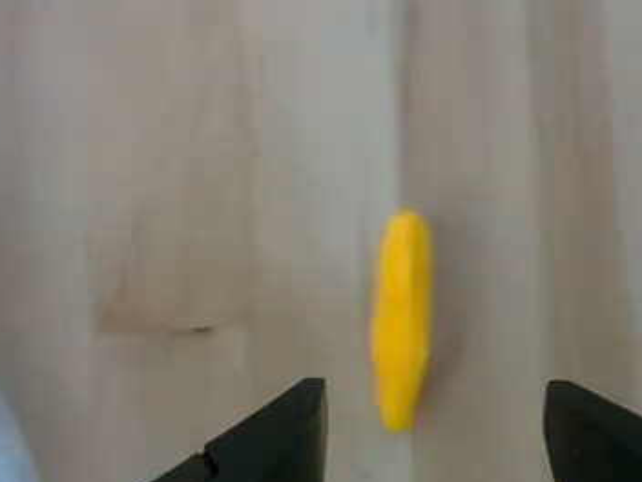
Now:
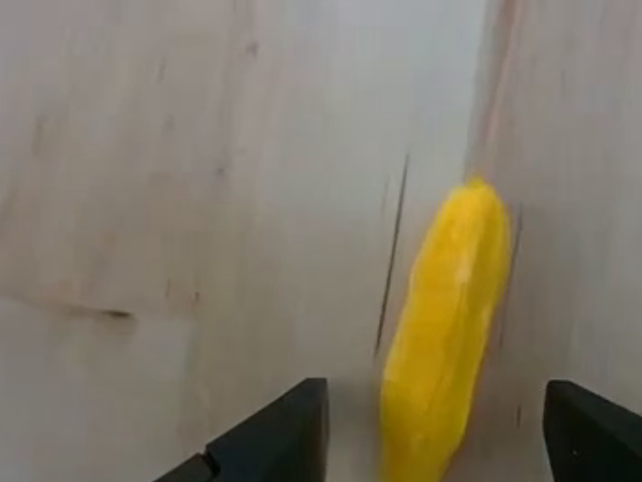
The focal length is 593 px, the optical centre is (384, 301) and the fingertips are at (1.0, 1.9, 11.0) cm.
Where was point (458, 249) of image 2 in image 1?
[401, 253]
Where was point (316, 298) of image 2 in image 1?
[319, 303]
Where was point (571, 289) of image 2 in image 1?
[477, 267]
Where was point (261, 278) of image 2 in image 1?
[284, 296]
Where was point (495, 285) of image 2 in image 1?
[426, 272]
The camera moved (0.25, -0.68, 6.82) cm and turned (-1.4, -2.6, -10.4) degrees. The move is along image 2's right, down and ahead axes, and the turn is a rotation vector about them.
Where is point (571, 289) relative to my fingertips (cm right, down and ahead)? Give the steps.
Same point in image 1: (477, 267)
Lens distortion: small
Without the rotation = (477, 267) rotated by (1.4, 2.6, 10.4) degrees = (511, 272)
Disparity in x = 511 - 571 = -60 px
Pixels from centre = 511 - 384 = 127 px
Depth = (focal length × move right - pixels from centre × move ahead) / disparity = (593 × 0.25 - 127 × 6.82) / (-60) = (148.25 - 866.14) / (-60) = -717.89 / (-60) = 12.0 cm
Right of the camera = (x - centre x) × depth / focal length = (571 - 384) × 12.0 / 593 = 3.8 cm
Down from the camera = (y - centre y) × depth / focal length = (289 - 301) × 12.0 / 593 = -0.2 cm
From the fingertips = (right, down, depth) - fingertips = (3.8, -0.2, 12.0) - (1.0, 1.9, 11.0) = (2.8, -2.1, 1.0) cm
Between the fingers? no
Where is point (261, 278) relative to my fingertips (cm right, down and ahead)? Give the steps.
Same point in image 1: (284, 296)
Lens distortion: small
Without the rotation = (284, 296) rotated by (1.4, 2.6, 10.4) degrees = (315, 266)
Disparity in x = 315 - 261 = 54 px
Pixels from centre = 315 - 384 = -69 px
Depth = (focal length × move right - pixels from centre × move ahead) / disparity = (593 × 0.25 - (-69) × 6.82) / 54 = (148.25 - (-470.58)) / 54 = 618.83 / 54 = 11.5 cm
Right of the camera = (x - centre x) × depth / focal length = (261 - 384) × 11.5 / 593 = -2.4 cm
Down from the camera = (y - centre y) × depth / focal length = (278 - 301) × 11.5 / 593 = -0.4 cm
From the fingertips = (right, down, depth) - fingertips = (-2.4, -0.4, 11.5) - (1.0, 1.9, 11.0) = (-3.4, -2.3, 0.5) cm
Between the fingers? no
